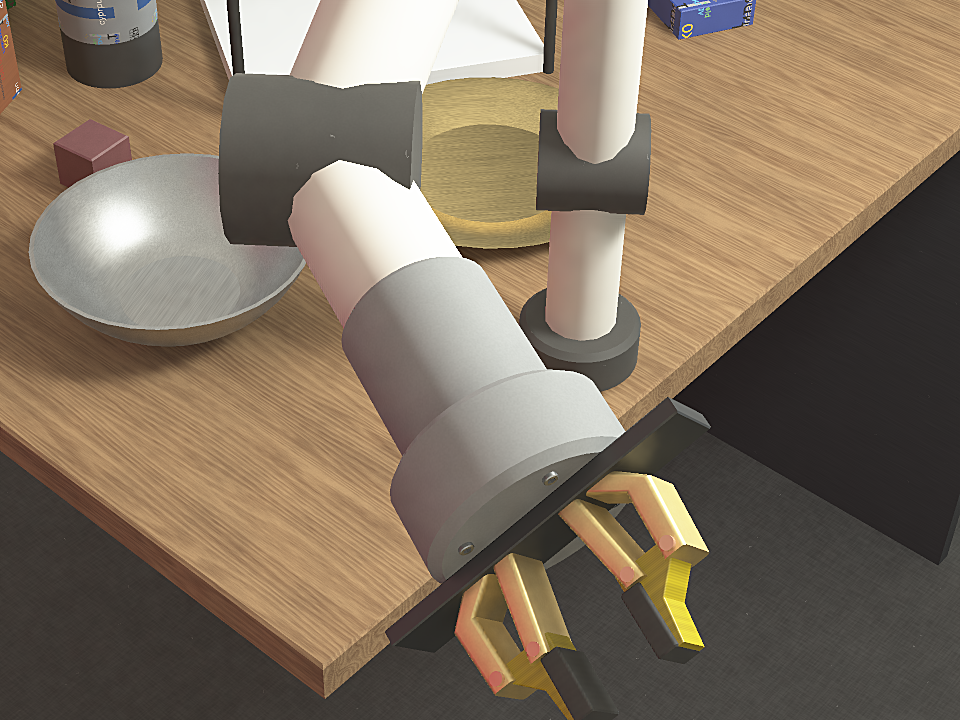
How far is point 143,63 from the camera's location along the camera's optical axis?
135.2cm

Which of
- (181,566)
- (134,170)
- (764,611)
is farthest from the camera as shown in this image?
(764,611)

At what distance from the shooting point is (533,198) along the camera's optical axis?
1.25 m

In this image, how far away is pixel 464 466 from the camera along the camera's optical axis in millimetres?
502

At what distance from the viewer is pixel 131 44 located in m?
1.33

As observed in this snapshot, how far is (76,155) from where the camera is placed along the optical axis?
1227 mm

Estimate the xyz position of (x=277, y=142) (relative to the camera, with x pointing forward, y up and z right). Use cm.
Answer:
(57.8, 7.3, -6.8)

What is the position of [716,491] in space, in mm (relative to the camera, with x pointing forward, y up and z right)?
(2008, -152, 274)

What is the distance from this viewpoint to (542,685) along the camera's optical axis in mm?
506

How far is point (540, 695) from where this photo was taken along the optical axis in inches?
70.45

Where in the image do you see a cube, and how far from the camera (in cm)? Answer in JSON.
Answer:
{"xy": [89, 151], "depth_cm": 122.7}

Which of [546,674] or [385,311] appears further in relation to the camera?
[385,311]

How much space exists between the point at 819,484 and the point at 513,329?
1505mm

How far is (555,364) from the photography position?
3.574ft

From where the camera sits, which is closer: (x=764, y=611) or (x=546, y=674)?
(x=546, y=674)

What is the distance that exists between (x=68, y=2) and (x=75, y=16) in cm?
1.2

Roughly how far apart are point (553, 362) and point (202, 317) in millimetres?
240

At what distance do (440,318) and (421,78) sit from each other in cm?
11.3
